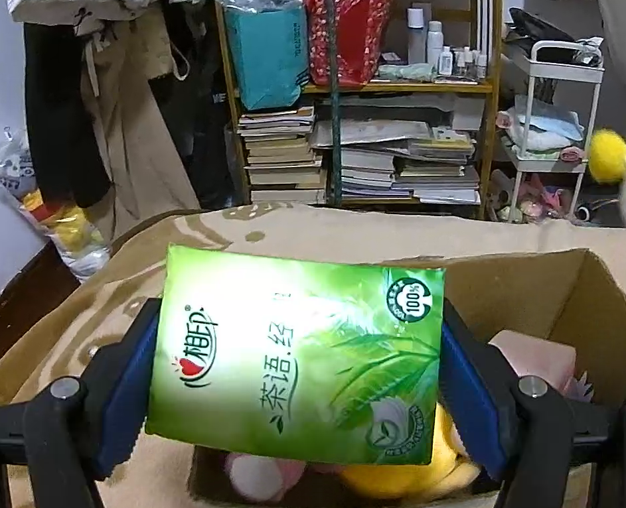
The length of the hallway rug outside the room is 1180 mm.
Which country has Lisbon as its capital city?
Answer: Portugal has Lisbon as its capital city.
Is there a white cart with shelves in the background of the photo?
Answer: Yes, a white shelved cart stands in the background on the right.
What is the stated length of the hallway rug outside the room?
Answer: 1180 mm
From the camera's point of view, which is nearer: point (30,333) or the crammed bookshelf at pixel (370,170)?
Answer: Point (30,333).
Find the distance between point (529,292) and the camera.
Answer: Around 260 millimeters.
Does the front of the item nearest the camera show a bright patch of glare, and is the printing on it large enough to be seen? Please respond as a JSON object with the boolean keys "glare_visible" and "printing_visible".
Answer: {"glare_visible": true, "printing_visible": true}
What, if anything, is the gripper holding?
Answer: The gripper is holding a green plastic-wrapped pack with Chinese characters printed on it.
